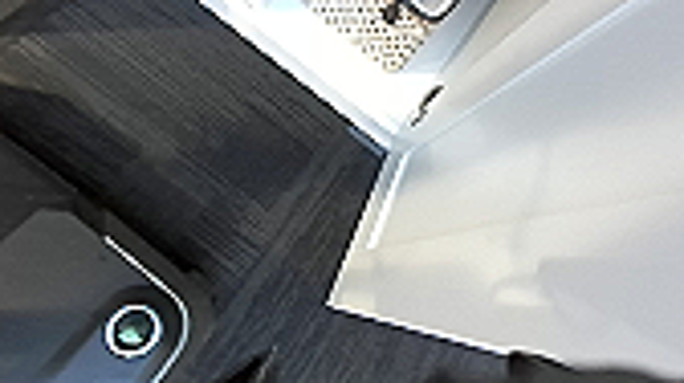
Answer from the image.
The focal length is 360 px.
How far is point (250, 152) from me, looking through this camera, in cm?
Its depth is about 78.2 centimeters.
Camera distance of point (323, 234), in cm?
About 79.3 centimeters.
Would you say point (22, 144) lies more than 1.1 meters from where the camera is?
no
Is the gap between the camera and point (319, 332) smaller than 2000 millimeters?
yes
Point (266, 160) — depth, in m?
The camera is 0.789 meters from point (266, 160).
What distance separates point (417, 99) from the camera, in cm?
It's roughly 83.2 centimeters from the lens.
